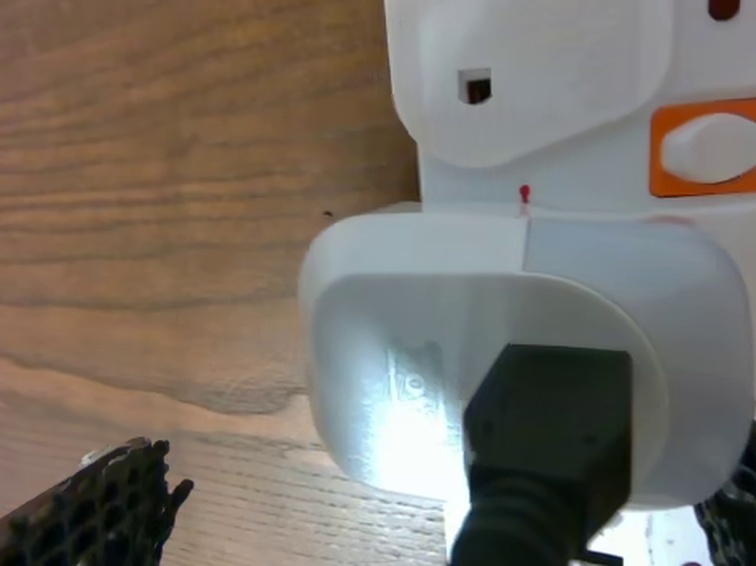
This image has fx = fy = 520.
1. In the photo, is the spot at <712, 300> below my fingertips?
no
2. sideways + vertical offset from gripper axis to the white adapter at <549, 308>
right: 19 millimeters and up: 39 millimeters
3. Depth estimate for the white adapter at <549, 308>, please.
68 millimeters
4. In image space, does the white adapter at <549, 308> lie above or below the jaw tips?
above
